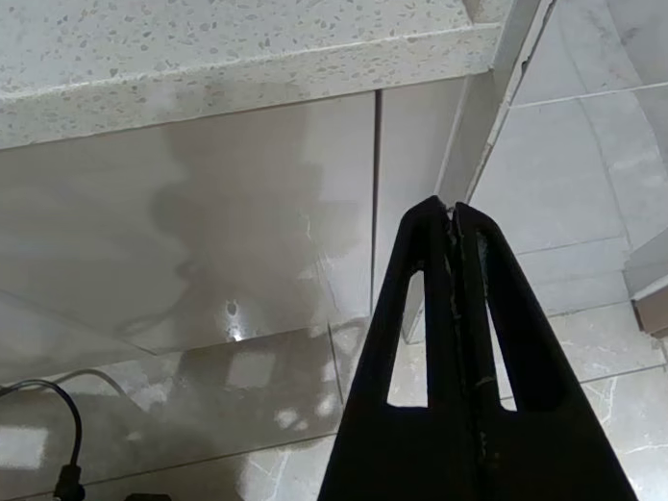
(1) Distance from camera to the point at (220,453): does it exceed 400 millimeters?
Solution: yes
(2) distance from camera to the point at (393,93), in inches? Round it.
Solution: 14 inches, roughly.
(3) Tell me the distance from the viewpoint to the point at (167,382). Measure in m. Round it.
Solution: Depth: 1.01 meters.
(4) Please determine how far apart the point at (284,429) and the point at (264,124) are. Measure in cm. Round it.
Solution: Roughly 72 centimeters.
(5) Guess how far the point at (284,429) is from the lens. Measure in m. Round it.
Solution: It's roughly 0.99 meters from the lens.
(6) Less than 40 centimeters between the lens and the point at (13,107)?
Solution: yes
